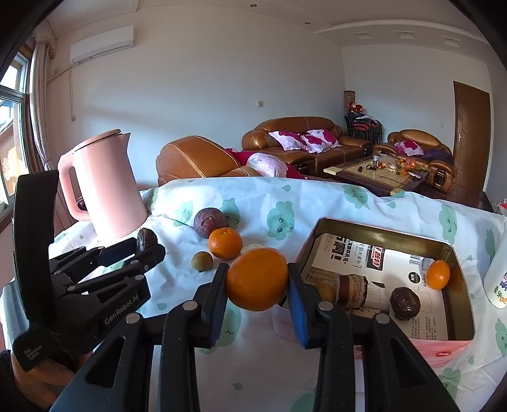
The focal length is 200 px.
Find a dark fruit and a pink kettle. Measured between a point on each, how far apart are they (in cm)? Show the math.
Dark fruit: pixel (208, 219), depth ≈ 28.3 cm
Pink kettle: pixel (115, 206), depth ≈ 31.9 cm
Difference in the image plane ≈ 21.6 cm
Depth difference = 31.9 - 28.3 = 3.6 cm
Straight-line distance = √(difference in the image plane² + depth difference²) = √(21.6² + 3.6²) = 21.9 cm
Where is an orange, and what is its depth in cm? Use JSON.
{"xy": [257, 276], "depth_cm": 10.0}
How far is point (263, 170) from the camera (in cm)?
131.8
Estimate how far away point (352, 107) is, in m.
3.233
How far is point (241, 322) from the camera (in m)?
0.174
